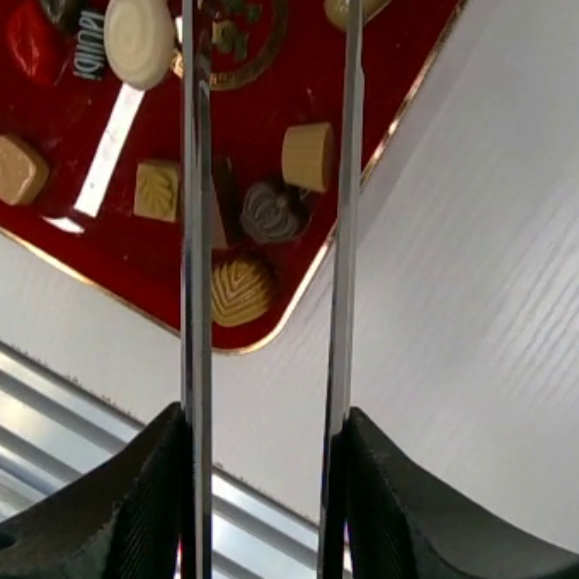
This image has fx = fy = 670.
<question>To set a cup down right next to the tan square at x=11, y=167, which side of the image should it go on, right or left?</question>
<answer>Left.</answer>
<question>If the photo were mistakenly rotated 180 degrees and then flipped left-to-right, which side of centre would the tan square be on, right or left?</question>
<answer>Left.</answer>
<question>If only the right half of the picture were blacked out, would the red tray at x=125, y=252 be mostly blacked out too?</question>
<answer>No.</answer>
